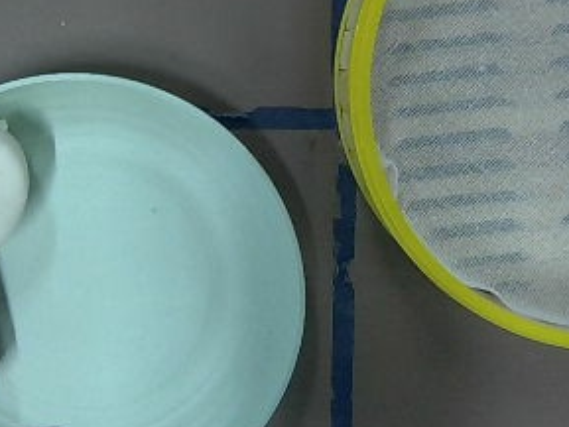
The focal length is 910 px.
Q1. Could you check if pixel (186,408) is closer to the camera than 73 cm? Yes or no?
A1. Yes.

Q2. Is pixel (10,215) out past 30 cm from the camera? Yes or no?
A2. Yes.

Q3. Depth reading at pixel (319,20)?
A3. 41.7 cm.

